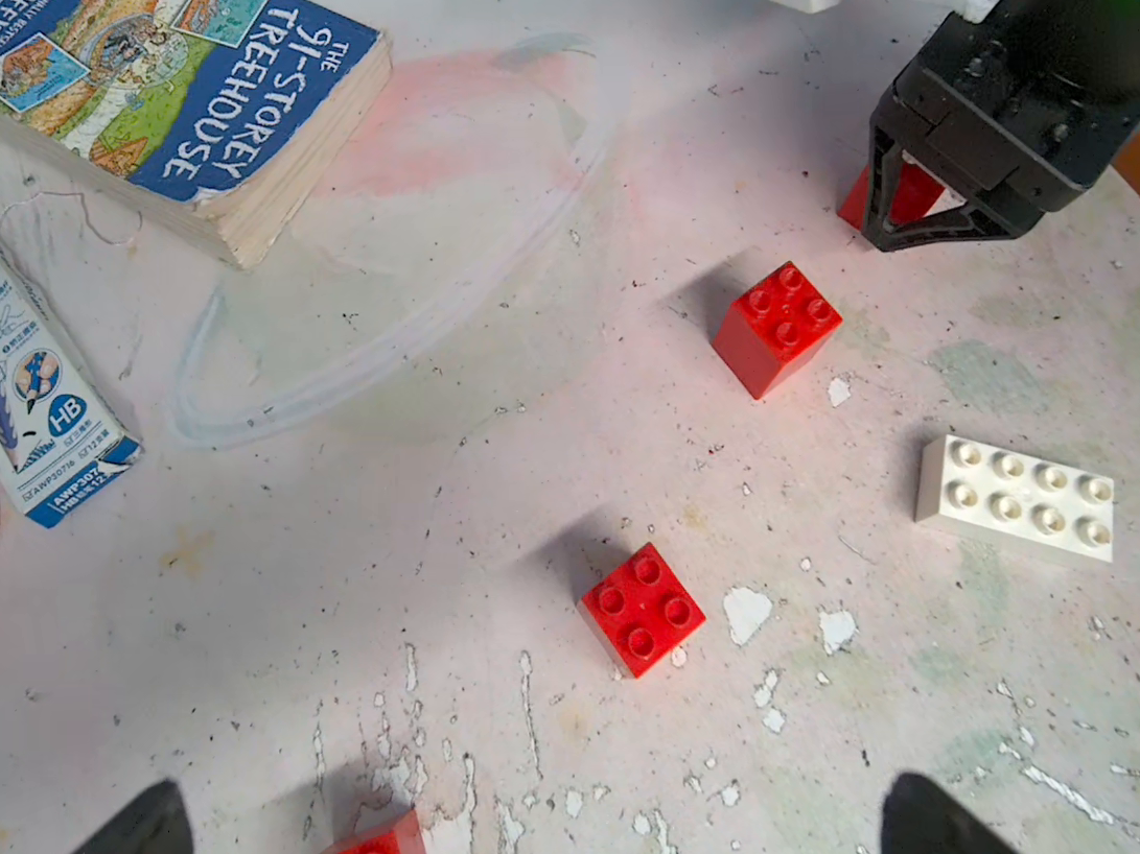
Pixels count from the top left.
1. Any idea how far the book seen at <115, 50> is from the pencil box seen at <60, 446>?
[A] 0.504 m
[B] 0.181 m
[C] 0.842 m
[D] 0.302 m
B
2. Could you check which is nearer to the camera, the small red brick seen at <637, 602> or the book seen at <115, 50>?
[A] the small red brick
[B] the book
A
3. What would you say the width of the small red brick seen at <637, 602> is?
[A] 0.018 m
[B] 0.032 m
[C] 0.055 m
B
